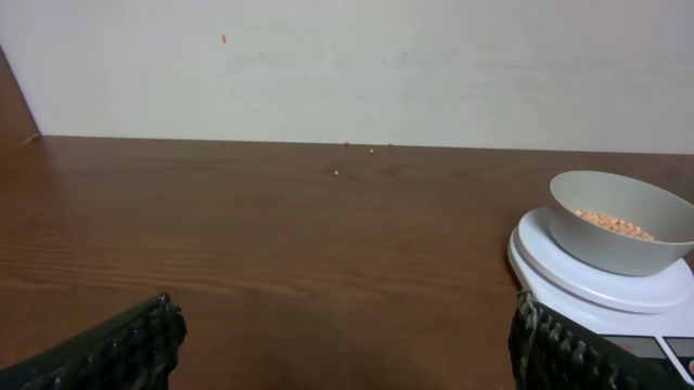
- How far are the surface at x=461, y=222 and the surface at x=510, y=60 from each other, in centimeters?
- Around 29.5 centimeters, point to point.
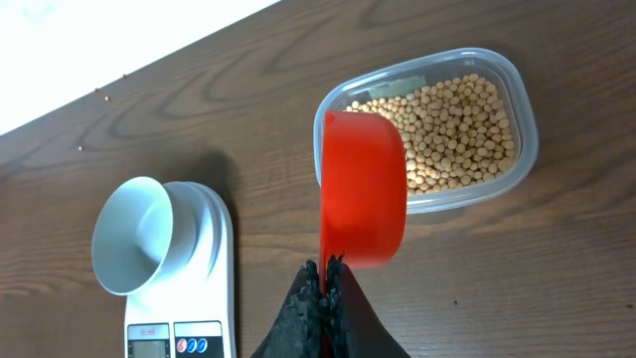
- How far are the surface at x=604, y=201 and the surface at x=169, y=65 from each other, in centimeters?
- Around 56.5 centimeters, point to point.
